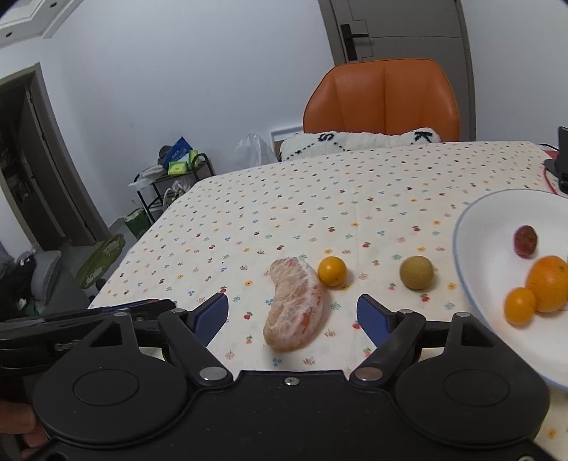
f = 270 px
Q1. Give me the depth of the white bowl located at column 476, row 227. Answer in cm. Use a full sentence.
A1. The z-distance from the camera to the white bowl located at column 476, row 227 is 18.1 cm.

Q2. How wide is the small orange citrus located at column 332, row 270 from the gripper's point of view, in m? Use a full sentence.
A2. A gripper closing on the small orange citrus located at column 332, row 270 needs an opening of about 0.025 m.

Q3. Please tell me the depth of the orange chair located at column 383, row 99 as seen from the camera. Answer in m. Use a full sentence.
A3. From the viewpoint of this photo, the orange chair located at column 383, row 99 is 0.676 m away.

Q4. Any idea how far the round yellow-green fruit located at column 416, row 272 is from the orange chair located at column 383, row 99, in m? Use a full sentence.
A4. Measured in 3D, the distance from the round yellow-green fruit located at column 416, row 272 to the orange chair located at column 383, row 99 is 0.676 m.

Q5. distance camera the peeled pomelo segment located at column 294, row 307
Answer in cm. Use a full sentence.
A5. The depth of the peeled pomelo segment located at column 294, row 307 is 18.3 cm.

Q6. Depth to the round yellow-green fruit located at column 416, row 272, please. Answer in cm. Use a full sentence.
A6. Relative to the camera, the round yellow-green fruit located at column 416, row 272 sits at a depth of 18.0 cm.

